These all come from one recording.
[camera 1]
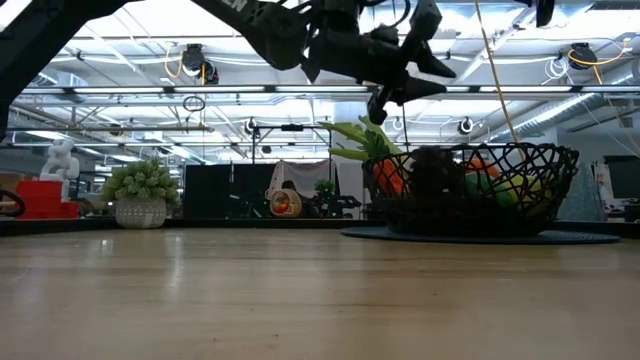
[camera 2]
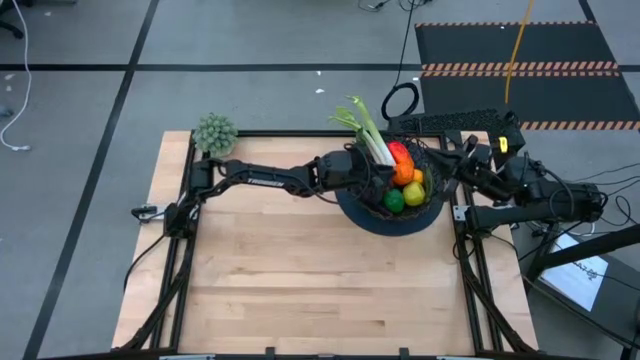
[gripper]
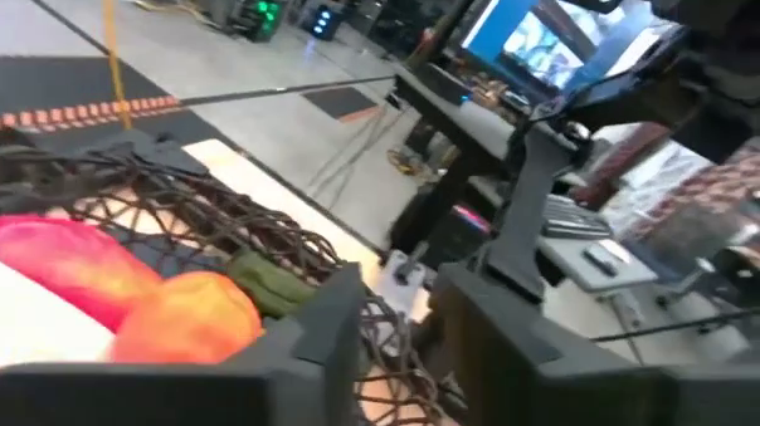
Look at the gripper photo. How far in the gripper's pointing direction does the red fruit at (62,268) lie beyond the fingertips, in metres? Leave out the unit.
0.089
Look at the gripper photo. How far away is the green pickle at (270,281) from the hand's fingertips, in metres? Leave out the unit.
0.209
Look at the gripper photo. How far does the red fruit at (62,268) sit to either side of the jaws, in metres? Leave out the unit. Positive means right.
-0.164
